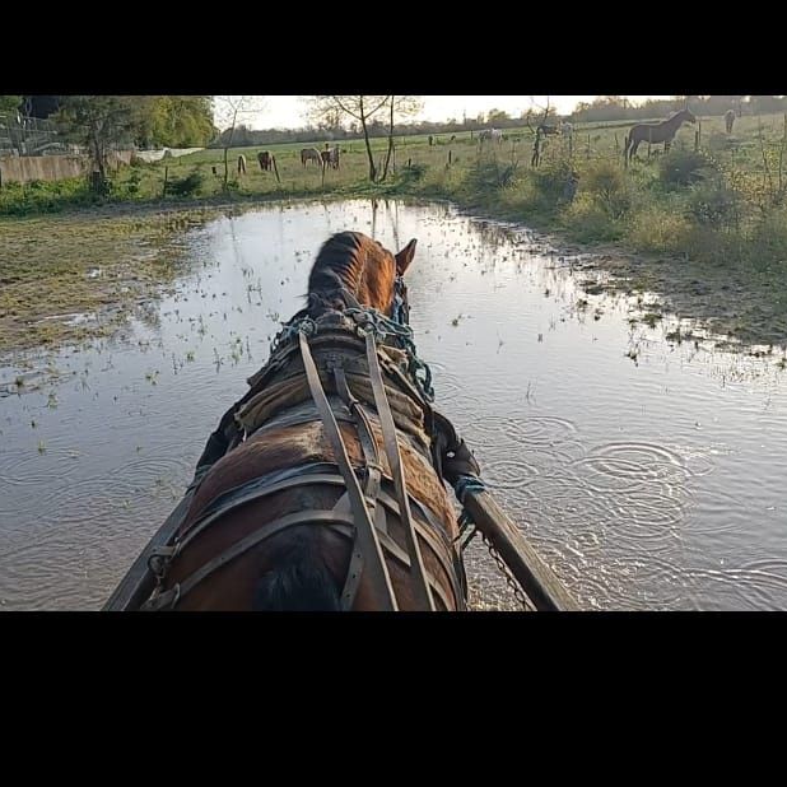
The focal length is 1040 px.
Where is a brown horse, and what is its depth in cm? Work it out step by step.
Pixel: (326, 462)
Edge pixels: (282, 609), (411, 242)
Apparent size = √((411 - 282)² + (609 - 242)²) = 389 px
Actual size ≈ 106.2 cm
Depth = focal length × actual size / apparent size = 1040 × 106.2 / 389 = 283.9 cm
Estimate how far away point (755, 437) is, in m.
3.711
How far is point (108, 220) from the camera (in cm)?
391.6
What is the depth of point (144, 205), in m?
3.876
